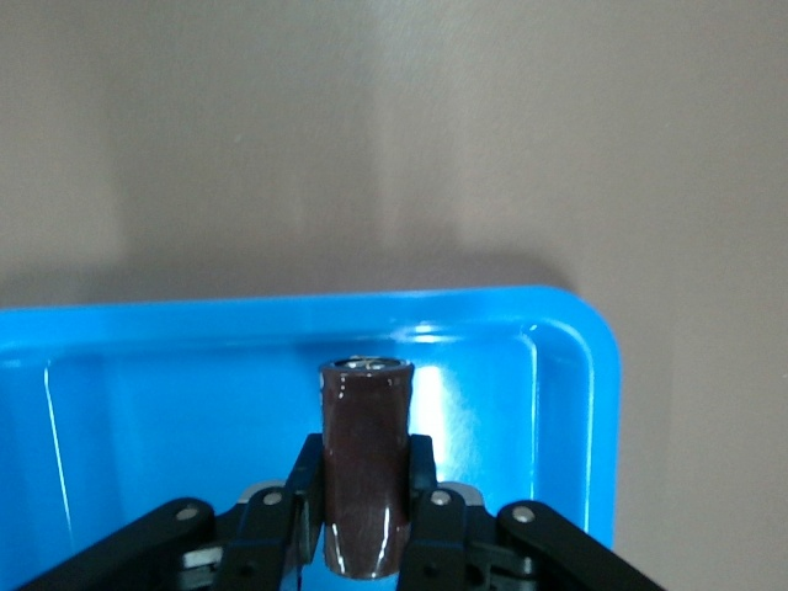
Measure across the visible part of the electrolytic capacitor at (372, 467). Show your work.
True size: about 2.4 cm
Edge pixels: (324, 466), (408, 469)
Apparent size = sqrt((408 - 324)^2 + (469 - 466)^2) = 84 px
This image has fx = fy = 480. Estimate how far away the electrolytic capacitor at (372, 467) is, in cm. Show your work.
Depth = focal length * true size / apparent size = 480 * 2.4 / 84 = 13.7 cm
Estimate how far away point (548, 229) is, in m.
0.208
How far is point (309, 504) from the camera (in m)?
0.129
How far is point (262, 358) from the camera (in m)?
0.207
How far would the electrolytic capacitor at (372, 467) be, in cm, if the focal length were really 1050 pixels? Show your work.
Depth = focal length * true size / apparent size = 1050 * 2.4 / 84 = 30.0 cm
